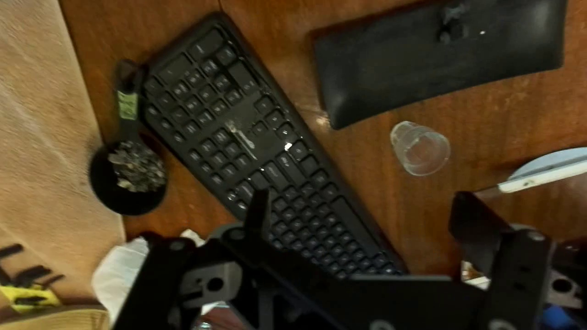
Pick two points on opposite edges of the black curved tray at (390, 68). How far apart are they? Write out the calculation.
Real span ≈ 26.3 cm
Edges: (317, 84), (565, 15)
Span in pixels = √((565 - 317)² + (84 - 15)²) = 257 px
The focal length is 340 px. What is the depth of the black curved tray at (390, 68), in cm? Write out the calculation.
Distance from the camera = focal length · real span / span in pixels = 340 · 26.3 / 257 = 34.8 cm
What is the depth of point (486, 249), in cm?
13.0
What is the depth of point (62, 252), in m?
0.428
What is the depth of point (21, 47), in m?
0.327
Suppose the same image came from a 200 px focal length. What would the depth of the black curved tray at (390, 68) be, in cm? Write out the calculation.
Distance from the camera = focal length · real span / span in pixels = 200 · 26.3 / 257 = 20.5 cm
